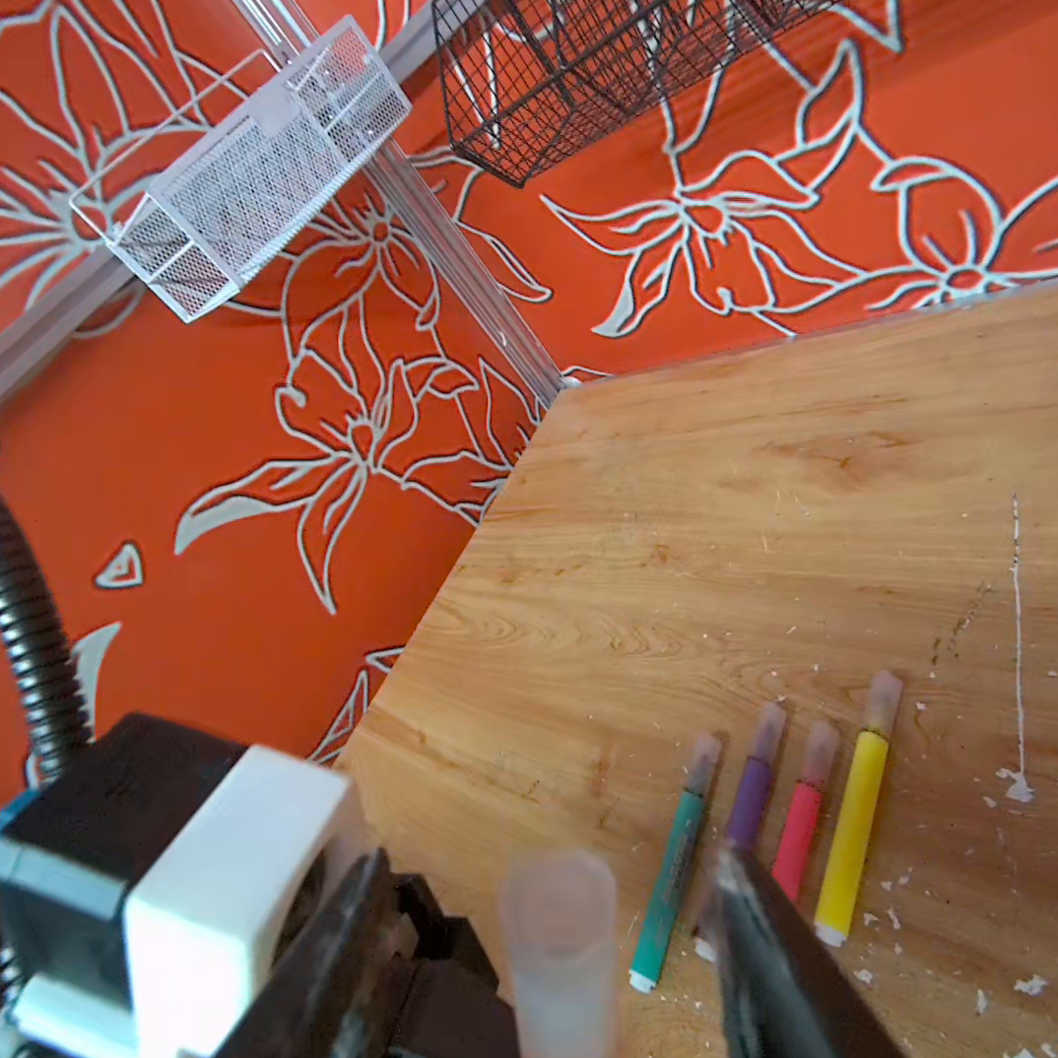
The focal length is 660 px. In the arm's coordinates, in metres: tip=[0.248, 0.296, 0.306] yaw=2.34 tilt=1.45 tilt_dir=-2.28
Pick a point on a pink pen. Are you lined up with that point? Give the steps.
Pink pen: pixel (823, 743)
Going straight down, the gripper lands at: (547, 883)
Gap right in the picture: about -0.011 m (measured parallel to the ground, though from here the point appears right of the landing spot)
Gap up in the picture: about 0.184 m
Picture right, in the arm's axes = (cos(yaw), sin(yaw)) = (cos(2.34), sin(2.34)) = (-0.696, 0.718)
Picture up, in the arm's axes = (-sin(yaw), cos(yaw)) = (-0.718, -0.696)
Move = gap right * picture right + gap up * picture up = -0.011 * (-0.696, 0.718) + 0.184 * (-0.718, -0.696) = (-0.124, -0.136) m
Target = tip + move = (0.248, 0.296) + (-0.124, -0.136) = (0.124, 0.160) m
Distance to move = sqrt((-0.124)^2 + (-0.136)^2) = 0.184 m
Lined up (within 0.02 m)? 0.184 >= 0.02, so no
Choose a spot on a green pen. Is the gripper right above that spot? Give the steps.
Green pen: pixel (665, 907)
Going straight down, the gripper lands at: (547, 883)
Gap right in the picture: about -0.122 m (measured parallel to the ground, though from here the point appears right of the landing spot)
Gap up in the picture: about 0.131 m (measured parallel to the ground, though from here the point appears below the landing spot)
Picture right, in the arm's axes = (cos(yaw), sin(yaw)) = (cos(2.34), sin(2.34)) = (-0.696, 0.718)
Picture up, in the arm's axes = (-sin(yaw), cos(yaw)) = (-0.718, -0.696)
Move = gap right * picture right + gap up * picture up = -0.122 * (-0.696, 0.718) + 0.131 * (-0.718, -0.696) = (-0.009, -0.179) m
Target = tip + move = (0.248, 0.296) + (-0.009, -0.179) = (0.239, 0.117) m
Distance to move = sqrt((-0.009)^2 + (-0.179)^2) = 0.179 m
Lined up (within 0.02 m)? 0.179 >= 0.02, so no
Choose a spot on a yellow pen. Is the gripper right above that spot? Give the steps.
Yellow pen: pixel (882, 706)
Going straight down, the gripper lands at: (547, 883)
Gap right in the picture: about 0.025 m
Gap up in the picture: about 0.189 m
Picture right, in the arm's axes = (cos(yaw), sin(yaw)) = (cos(2.34), sin(2.34)) = (-0.696, 0.718)
Picture up, in the arm's axes = (-sin(yaw), cos(yaw)) = (-0.718, -0.696)
Move = gap right * picture right + gap up * picture up = 0.025 * (-0.696, 0.718) + 0.189 * (-0.718, -0.696) = (-0.153, -0.114) m
Target = tip + move = (0.248, 0.296) + (-0.153, -0.114) = (0.095, 0.182) m
Distance to move = sqrt((-0.153)^2 + (-0.114)^2) = 0.191 m
Lined up (within 0.02 m)? 0.191 >= 0.02, so no
